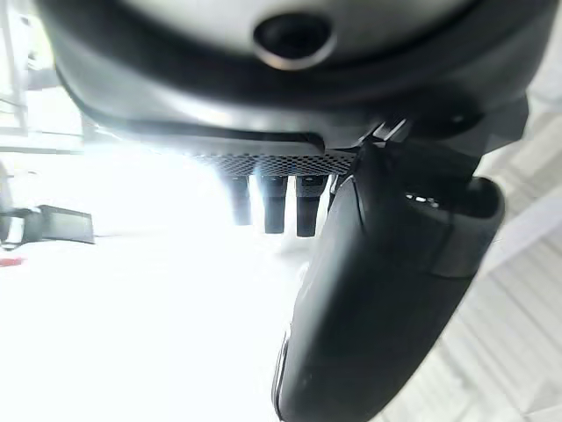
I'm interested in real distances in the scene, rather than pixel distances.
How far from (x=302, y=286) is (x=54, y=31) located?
74 mm

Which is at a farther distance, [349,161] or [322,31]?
[349,161]

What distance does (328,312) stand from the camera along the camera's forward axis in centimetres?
6.3

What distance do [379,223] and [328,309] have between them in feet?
0.08

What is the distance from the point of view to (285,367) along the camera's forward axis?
0.08 meters

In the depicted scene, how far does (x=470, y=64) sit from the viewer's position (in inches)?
1.92

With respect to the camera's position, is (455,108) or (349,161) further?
(349,161)

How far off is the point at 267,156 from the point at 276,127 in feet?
0.06

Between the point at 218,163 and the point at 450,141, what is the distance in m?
0.06

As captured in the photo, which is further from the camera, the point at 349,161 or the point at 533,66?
the point at 349,161

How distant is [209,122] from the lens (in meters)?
0.06

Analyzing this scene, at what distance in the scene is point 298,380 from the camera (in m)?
0.08

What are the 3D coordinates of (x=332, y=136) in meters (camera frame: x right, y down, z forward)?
(0.009, -0.021, 0.064)

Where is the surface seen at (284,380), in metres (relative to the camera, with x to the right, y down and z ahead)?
(-0.003, 0.049, 0.082)

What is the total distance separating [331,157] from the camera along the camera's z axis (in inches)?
2.99

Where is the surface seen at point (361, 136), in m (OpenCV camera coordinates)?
(0.016, -0.020, 0.063)

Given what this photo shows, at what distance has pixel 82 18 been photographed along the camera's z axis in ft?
0.14

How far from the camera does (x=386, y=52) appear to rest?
0.05 metres

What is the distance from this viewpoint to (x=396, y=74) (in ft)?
0.17

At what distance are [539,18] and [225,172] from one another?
0.274 feet
